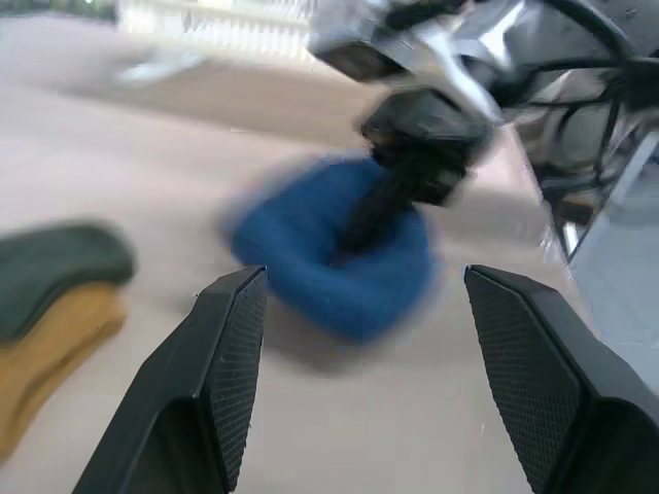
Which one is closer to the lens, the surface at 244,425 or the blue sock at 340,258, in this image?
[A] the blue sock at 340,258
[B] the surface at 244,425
[B] the surface at 244,425

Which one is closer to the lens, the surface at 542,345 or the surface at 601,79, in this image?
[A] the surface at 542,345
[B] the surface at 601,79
[A] the surface at 542,345

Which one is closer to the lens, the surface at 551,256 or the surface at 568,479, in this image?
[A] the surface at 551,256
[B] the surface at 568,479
[B] the surface at 568,479

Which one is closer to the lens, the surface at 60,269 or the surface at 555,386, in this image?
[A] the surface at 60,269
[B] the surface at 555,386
[B] the surface at 555,386

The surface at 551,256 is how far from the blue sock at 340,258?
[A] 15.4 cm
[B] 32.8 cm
[A] 15.4 cm

